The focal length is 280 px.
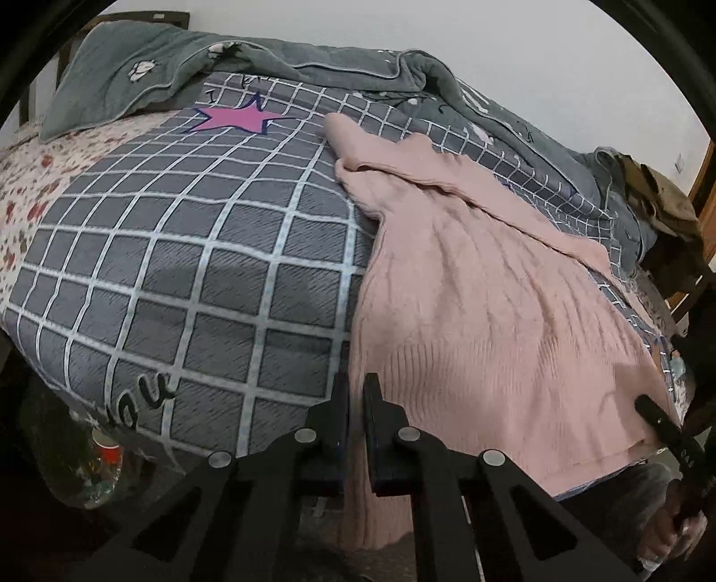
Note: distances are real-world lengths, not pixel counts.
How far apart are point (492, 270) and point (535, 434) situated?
0.124m

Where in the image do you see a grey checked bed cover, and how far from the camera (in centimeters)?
(179, 269), 13.7 centimeters

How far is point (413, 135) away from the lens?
39.4 centimetres

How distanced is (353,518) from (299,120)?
1.477 feet

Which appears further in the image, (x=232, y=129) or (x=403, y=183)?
(x=232, y=129)

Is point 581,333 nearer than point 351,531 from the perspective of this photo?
No

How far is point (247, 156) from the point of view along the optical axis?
0.218 meters

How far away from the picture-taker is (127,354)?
11.3cm

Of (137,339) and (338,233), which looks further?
(338,233)

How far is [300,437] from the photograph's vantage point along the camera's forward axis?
0.249 feet

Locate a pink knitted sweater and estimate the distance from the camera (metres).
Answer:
[483, 291], 0.175 metres

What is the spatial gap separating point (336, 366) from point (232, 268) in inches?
3.20

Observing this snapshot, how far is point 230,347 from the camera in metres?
0.134

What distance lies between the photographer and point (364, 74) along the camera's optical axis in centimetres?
39.4

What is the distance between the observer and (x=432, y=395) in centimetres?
13.1

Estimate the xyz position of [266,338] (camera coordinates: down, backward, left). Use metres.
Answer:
(0.014, -0.140, 0.046)

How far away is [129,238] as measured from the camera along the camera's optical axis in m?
0.132

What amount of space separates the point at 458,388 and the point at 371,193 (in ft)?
0.527

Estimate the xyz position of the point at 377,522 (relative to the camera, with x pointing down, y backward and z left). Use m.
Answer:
(0.093, -0.095, -0.010)
